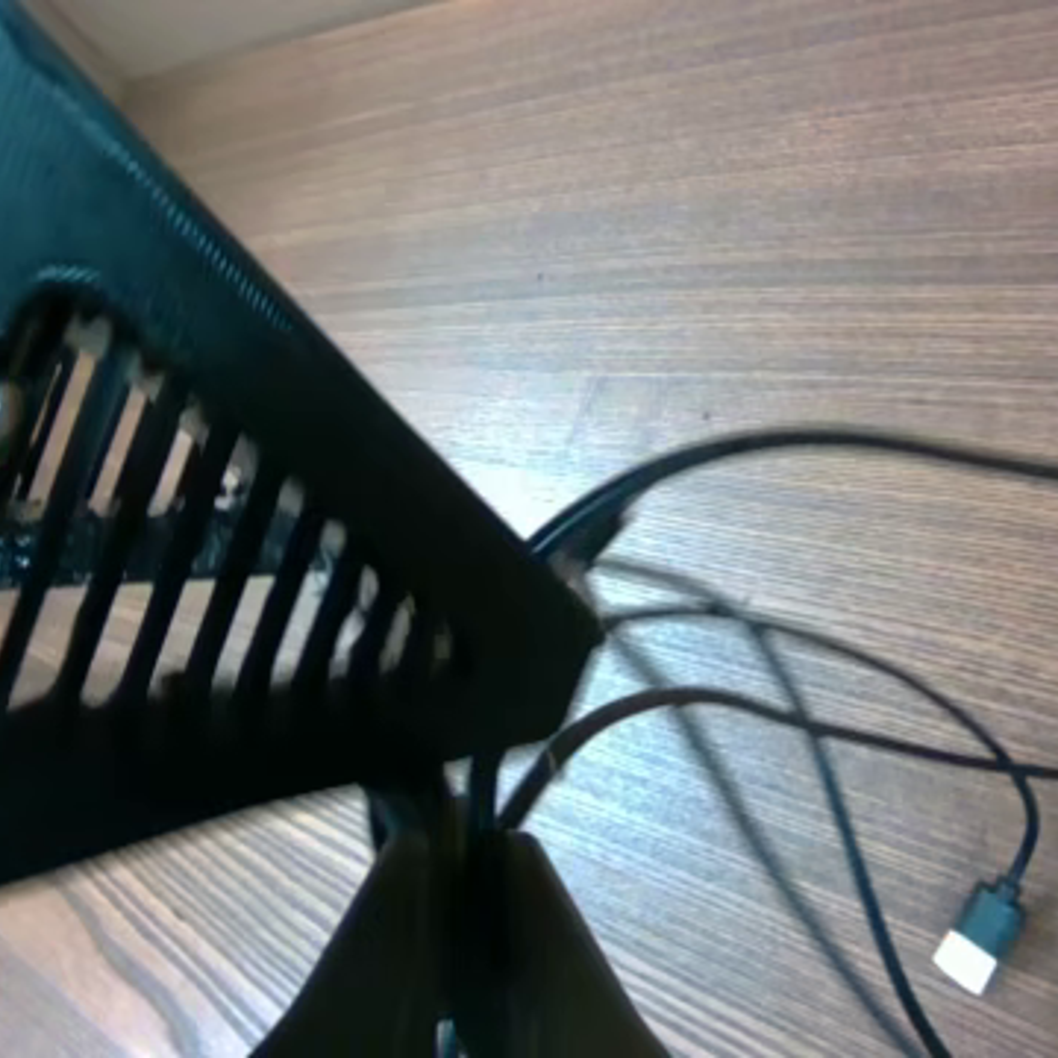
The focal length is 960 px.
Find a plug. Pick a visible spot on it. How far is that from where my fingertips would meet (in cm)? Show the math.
Where the fingertips would meet: at (466, 877), depth ≈ 9.5 cm
Plug: at (980, 941), depth ≈ 27.9 cm
Forward = object depth − fingertip depth = 27.9 − 9.5 = 18.4 cm
Right of the fingertips ≈ 15.1 cm
Down from the fingertips ≈ 8.8 cm
Distance = √(forward² + right² + down²) = √(18.4² + 15.1² + 8.8²) = 25.4 cm
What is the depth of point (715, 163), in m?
0.460
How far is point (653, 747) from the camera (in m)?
0.361
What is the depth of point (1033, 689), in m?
0.301
